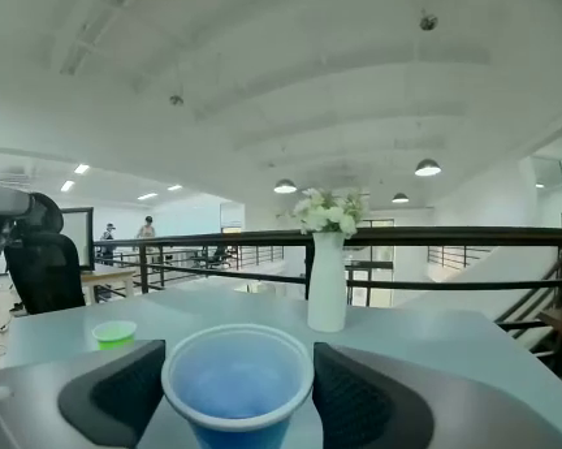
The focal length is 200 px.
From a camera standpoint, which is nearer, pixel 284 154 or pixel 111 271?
pixel 111 271

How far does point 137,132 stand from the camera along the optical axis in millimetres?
2625

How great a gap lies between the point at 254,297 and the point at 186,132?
406.3 centimetres

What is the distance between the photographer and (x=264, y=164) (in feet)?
19.688

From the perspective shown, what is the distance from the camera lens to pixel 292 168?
618.0 cm

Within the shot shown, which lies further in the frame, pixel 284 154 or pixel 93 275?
pixel 284 154

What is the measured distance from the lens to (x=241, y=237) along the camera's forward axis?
3.340 feet

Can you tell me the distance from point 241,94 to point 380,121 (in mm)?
2987

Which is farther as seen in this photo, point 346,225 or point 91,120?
point 91,120

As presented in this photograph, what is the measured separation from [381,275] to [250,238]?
7.641m

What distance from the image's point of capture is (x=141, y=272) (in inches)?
53.21

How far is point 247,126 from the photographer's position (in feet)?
13.912

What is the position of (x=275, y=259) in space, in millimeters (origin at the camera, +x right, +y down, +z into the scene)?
(-208, 1366, 7575)

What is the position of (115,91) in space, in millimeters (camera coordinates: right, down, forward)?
(-2402, -2160, 2053)

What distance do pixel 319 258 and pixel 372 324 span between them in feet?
0.780

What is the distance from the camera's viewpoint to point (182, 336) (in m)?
0.374

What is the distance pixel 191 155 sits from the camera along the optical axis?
153.40 inches

